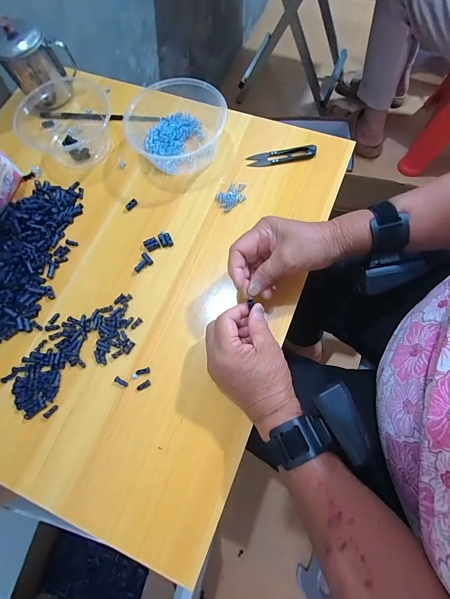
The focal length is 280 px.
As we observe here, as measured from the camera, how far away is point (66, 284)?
0.395 m

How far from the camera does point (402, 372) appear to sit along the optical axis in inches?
10.67

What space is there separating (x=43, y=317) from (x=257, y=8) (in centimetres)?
151.8

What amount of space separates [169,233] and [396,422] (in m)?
0.352

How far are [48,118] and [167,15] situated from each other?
61.4 centimetres

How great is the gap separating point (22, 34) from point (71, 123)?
0.113 meters

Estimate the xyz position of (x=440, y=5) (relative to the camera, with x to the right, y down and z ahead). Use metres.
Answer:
(0.474, -0.643, 0.596)

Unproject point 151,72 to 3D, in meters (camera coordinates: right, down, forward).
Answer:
(-0.193, -0.606, 0.768)

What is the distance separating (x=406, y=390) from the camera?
260mm

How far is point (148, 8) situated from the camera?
0.705m

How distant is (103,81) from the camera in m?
0.519

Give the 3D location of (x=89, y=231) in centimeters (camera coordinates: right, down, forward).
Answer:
(-19.3, -9.7, 41.6)

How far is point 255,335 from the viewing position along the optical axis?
29.7cm

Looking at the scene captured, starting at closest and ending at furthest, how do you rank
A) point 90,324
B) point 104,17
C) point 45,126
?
point 90,324 < point 45,126 < point 104,17

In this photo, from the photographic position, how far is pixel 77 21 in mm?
572

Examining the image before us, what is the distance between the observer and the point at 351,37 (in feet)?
3.949

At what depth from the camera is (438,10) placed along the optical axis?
61.1 centimetres

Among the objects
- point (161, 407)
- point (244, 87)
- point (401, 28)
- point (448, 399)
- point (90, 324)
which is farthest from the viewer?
point (244, 87)

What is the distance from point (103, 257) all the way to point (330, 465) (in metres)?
0.367

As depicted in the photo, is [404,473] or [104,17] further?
[104,17]

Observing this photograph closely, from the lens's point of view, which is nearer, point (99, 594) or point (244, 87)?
point (99, 594)

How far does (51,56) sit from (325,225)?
50.2 centimetres

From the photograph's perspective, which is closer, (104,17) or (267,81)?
(104,17)
